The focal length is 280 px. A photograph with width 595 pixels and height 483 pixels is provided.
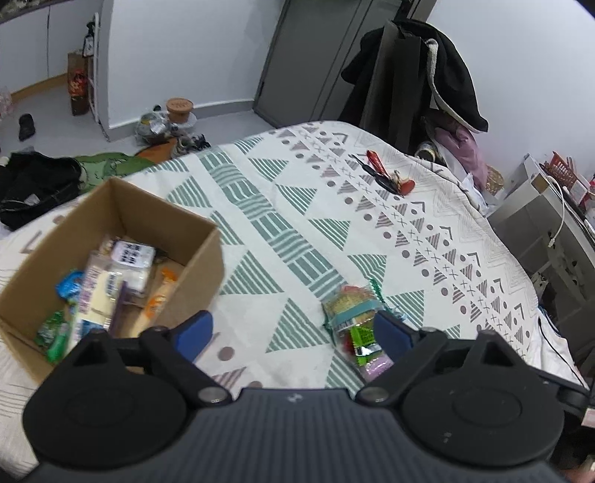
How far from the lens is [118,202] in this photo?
26.7cm

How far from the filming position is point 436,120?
75.1cm

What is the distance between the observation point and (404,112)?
2.063 ft

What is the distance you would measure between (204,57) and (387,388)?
1498mm

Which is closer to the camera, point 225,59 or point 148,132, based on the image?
point 148,132

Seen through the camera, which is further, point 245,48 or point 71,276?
point 245,48

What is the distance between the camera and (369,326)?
0.933 ft

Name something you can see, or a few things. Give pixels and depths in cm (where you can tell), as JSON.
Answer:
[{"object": "grey cabinet", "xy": [539, 223]}, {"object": "floor", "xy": [62, 127]}, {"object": "open cardboard box", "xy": [122, 201], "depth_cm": 26.1}, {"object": "chair", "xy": [420, 74]}]

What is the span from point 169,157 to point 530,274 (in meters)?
1.485

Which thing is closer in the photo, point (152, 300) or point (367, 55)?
point (152, 300)

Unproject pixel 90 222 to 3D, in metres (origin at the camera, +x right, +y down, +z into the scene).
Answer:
(-0.217, -0.027, 0.238)

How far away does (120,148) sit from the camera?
1.045 metres

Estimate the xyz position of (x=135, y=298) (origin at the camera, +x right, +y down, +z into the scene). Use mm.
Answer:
(-159, 52, 244)

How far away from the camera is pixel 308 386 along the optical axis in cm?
25.8

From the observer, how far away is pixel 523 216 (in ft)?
2.613

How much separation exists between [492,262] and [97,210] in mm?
706

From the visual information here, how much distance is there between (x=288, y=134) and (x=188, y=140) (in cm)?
66.2

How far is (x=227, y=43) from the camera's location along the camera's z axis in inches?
43.39
